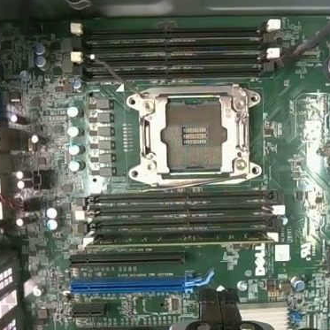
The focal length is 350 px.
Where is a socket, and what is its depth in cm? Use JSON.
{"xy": [194, 137], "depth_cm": 27.1}
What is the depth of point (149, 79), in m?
0.269
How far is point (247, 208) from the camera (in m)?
0.275
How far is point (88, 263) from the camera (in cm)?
27.1
